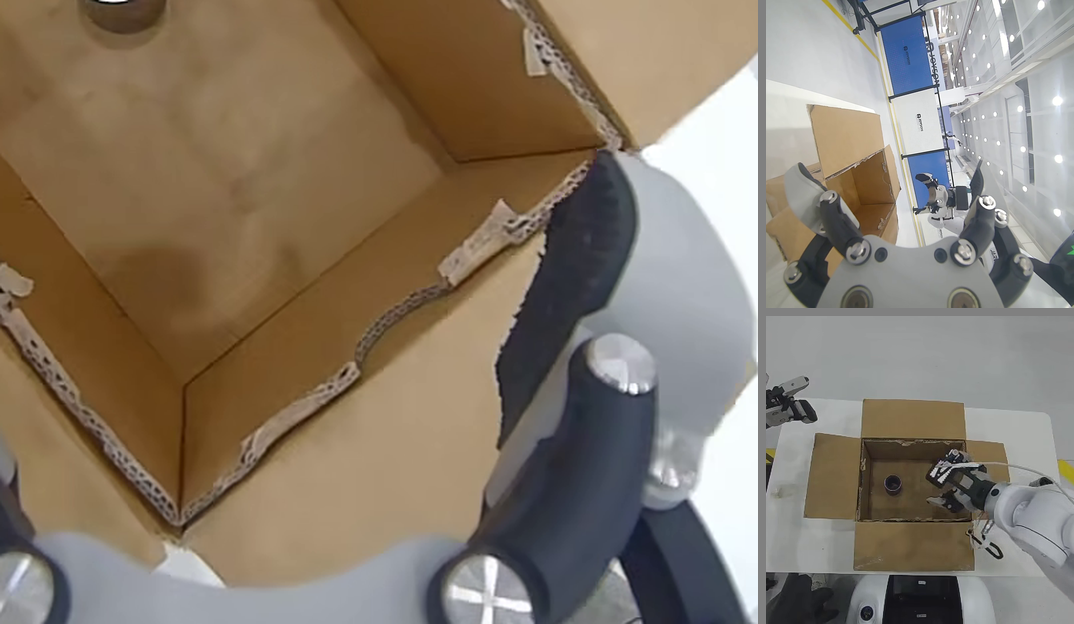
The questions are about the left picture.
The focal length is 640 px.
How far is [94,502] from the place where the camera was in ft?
0.747

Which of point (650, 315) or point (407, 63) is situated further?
point (407, 63)

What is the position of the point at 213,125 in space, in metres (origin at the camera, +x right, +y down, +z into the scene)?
(-0.099, -0.108, 0.355)

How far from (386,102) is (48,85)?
0.667 ft

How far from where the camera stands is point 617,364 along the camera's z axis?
0.083 m

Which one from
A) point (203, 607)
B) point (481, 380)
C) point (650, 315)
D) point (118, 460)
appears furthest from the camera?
point (481, 380)

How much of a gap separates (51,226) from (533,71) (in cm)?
26.5

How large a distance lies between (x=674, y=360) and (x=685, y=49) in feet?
0.714

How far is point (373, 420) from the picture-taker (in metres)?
0.254

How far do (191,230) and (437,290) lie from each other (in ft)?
0.561

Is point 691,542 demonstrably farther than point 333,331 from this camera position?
No

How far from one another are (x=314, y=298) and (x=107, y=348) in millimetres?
117

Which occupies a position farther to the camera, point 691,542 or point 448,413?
point 448,413

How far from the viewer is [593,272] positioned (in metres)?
0.090

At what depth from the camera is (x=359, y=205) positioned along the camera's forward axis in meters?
0.389

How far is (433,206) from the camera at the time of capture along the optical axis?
357 millimetres

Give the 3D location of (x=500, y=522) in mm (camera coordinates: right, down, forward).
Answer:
(12, 22, 75)

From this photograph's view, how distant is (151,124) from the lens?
0.345m

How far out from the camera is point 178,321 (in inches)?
14.66

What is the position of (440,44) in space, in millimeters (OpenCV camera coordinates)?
(31, -133, 306)

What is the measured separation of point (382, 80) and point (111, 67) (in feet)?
0.542

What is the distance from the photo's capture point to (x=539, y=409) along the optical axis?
0.086m

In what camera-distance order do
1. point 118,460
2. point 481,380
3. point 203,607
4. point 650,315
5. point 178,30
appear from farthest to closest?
1. point 178,30
2. point 481,380
3. point 118,460
4. point 650,315
5. point 203,607
